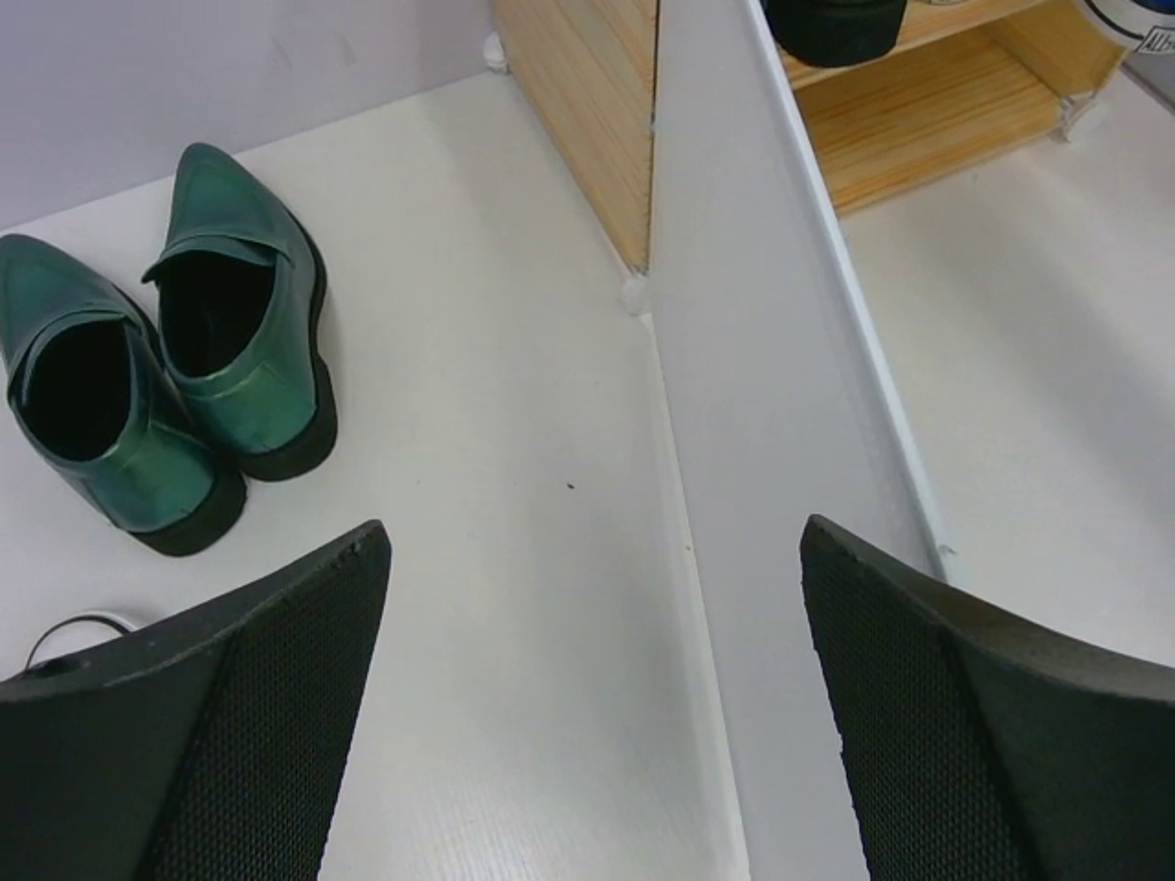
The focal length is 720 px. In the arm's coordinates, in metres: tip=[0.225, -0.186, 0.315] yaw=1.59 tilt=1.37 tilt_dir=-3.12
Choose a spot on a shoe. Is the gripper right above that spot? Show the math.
Shoe: at (92, 399)
Where the gripper would land: (610, 723)
Offset right in the picture ≈ -0.325 m
Offset up in the picture ≈ 0.187 m
Picture right, in the arm's axes = (cos(yaw), sin(yaw)) = (cos(1.59), sin(1.59)) = (-0.019, 1.000)
Picture up, in the arm's axes = (-sin(yaw), cos(yaw)) = (-1.000, -0.019)
Move = offset right × picture right + offset up × picture up = -0.325 × (-0.019, 1.000) + 0.187 × (-1.000, -0.019) = (-0.181, -0.329) m
Goal = tip + move = (0.225, -0.186) + (-0.181, -0.329) = (0.044, -0.515) m
Length of the move = √((-0.181)² + (-0.329)²) = 0.376 m
Lined up (within 0.02 m)? 0.376 ≥ 0.02, so no
